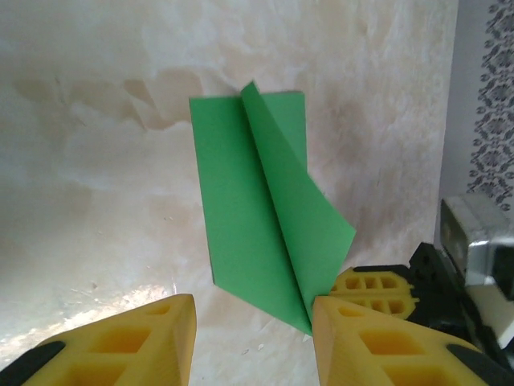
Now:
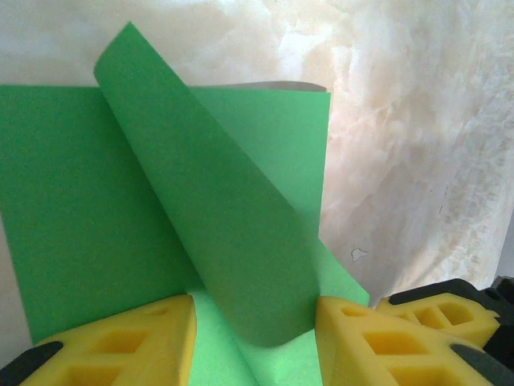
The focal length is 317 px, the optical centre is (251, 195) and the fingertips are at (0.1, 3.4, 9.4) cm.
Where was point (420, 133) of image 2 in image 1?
[357, 127]
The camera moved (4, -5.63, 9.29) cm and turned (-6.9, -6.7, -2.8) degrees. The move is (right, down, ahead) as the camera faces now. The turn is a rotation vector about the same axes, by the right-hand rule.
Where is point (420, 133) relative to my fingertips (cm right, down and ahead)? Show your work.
Same point in image 1: (357, 127)
Lens distortion: small
Without the rotation = (357, 127) rotated by (6.9, 6.7, 2.8) degrees = (409, 88)
Parallax in y = 88 − 133 = -45 px
Pixels from centre = 88 − 195 = -107 px
Depth = (focal length × move down − pixels from centre × move ahead) ÷ parallax = (317 × (-5.63) − (-107) × 9.29) ÷ (-45) = (-1784.71 − (-994.03)) ÷ (-45) = -790.68 ÷ (-45) = 17.6 cm
Right of the camera = (x − centre x) × depth ÷ focal length = (420 − 251) × 17.6 ÷ 317 = 9.4 cm
Down from the camera = (y − centre y) × depth ÷ focal length = (133 − 195) × 17.6 ÷ 317 = -3.4 cm
From the fingertips = (right, down, depth) − fingertips = (9.4, -3.4, 17.6) − (0.1, 3.4, 9.4) = (9.3, -6.8, 8.2) cm
Between the fingers? no
